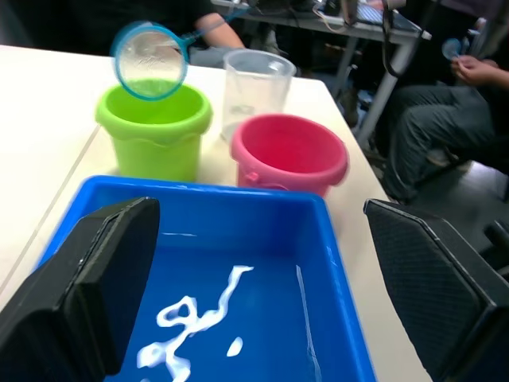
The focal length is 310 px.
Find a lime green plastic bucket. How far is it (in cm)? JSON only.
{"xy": [156, 134], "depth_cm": 27.2}
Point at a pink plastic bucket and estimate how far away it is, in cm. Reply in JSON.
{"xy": [281, 151], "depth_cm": 35.1}
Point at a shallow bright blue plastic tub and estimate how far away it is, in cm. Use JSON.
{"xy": [294, 320], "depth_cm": 23.2}
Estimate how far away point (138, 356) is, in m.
0.20
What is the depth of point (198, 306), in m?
0.23
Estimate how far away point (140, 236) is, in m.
0.08
